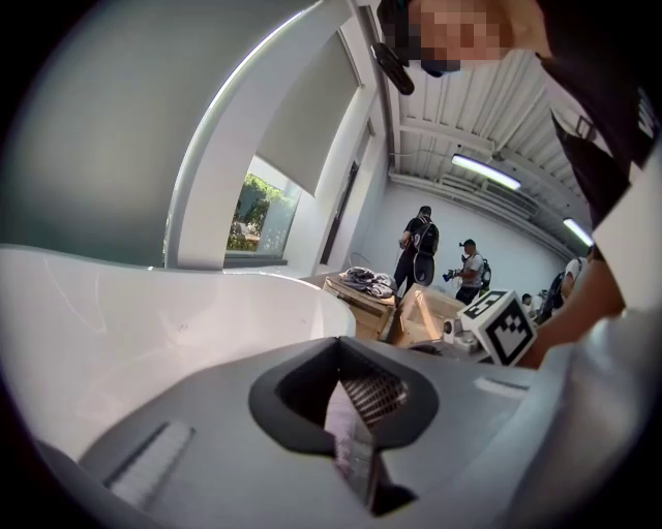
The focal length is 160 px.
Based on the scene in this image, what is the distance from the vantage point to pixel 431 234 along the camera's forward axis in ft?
5.707

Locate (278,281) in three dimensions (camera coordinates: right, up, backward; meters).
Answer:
(-0.296, -0.095, -0.795)

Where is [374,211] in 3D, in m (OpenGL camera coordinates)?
(0.796, 1.033, -2.906)

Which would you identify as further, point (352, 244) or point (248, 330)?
point (352, 244)

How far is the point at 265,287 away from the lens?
747 millimetres

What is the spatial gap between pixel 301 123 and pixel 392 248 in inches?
110.93

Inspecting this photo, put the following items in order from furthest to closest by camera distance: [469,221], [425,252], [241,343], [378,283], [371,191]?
[469,221] → [371,191] → [425,252] → [378,283] → [241,343]

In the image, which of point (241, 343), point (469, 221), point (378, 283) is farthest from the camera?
point (469, 221)

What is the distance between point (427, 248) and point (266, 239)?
1.821 metres

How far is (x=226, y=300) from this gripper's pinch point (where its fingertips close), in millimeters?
673

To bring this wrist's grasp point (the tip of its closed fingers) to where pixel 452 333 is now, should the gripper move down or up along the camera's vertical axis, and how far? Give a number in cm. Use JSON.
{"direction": "down", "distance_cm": 3.3}

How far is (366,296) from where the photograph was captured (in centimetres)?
96.4

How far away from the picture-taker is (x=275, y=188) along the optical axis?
111.5cm

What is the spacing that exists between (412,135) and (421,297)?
8.256 ft

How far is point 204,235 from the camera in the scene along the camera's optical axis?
1.550ft

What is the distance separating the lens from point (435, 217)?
2829mm

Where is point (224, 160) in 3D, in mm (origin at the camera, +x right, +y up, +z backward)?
(-397, 375, -432)

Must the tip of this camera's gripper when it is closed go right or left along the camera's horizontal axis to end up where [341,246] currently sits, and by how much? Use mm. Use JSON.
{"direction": "right", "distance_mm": 94}

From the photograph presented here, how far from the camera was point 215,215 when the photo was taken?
490 mm

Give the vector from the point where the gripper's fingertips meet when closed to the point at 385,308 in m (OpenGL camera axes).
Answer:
(0.289, -0.209, -0.753)

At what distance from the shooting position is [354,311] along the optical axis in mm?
916

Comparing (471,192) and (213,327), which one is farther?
(471,192)

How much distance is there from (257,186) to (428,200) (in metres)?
3.268

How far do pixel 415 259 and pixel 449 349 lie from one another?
1.879m

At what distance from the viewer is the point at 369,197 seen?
214.9 centimetres

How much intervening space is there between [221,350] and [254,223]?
0.868m
